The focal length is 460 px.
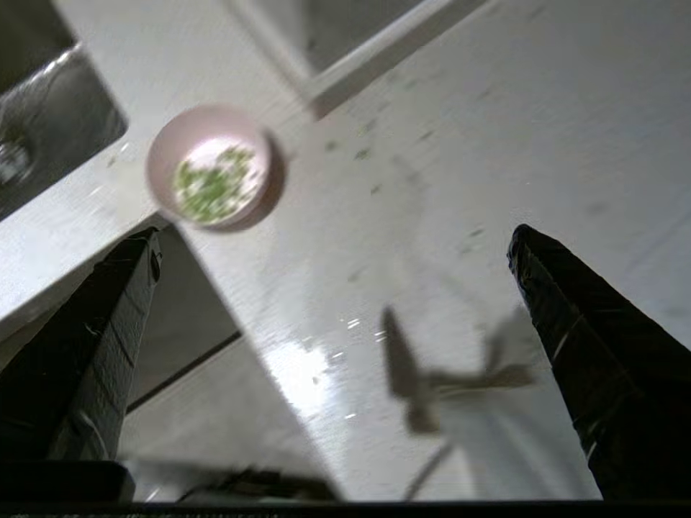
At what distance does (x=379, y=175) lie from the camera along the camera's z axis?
0.45 metres

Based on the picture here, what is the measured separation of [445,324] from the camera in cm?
41.2

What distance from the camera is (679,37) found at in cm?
45.7

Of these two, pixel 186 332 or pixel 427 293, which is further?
pixel 186 332

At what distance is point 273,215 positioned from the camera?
1.466ft

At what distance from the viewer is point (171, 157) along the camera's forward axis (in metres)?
0.47

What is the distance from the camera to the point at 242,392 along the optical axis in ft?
3.97

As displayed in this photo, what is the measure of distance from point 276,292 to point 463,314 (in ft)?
0.55

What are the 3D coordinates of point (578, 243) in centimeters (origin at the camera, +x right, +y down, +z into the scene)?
(19.8, -1.3, 42.0)

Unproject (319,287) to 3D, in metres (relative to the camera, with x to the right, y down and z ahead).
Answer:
(-0.025, 0.026, 0.428)

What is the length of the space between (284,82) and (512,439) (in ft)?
1.27

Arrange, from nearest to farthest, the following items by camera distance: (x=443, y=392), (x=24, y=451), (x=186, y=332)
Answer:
(x=24, y=451)
(x=443, y=392)
(x=186, y=332)

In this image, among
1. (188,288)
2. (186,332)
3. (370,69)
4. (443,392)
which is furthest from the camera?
(186,332)

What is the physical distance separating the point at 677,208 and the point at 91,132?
30.86 inches

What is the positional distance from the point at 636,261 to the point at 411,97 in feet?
0.81

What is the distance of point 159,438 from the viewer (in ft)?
4.04

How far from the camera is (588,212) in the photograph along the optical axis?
0.43 meters

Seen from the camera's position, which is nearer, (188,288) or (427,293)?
(427,293)

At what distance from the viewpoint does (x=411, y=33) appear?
45.1 cm

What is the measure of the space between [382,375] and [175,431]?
1028 millimetres

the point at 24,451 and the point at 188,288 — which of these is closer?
the point at 24,451

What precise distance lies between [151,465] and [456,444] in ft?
3.71

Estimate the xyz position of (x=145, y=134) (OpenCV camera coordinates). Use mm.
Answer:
(-215, -133, 479)
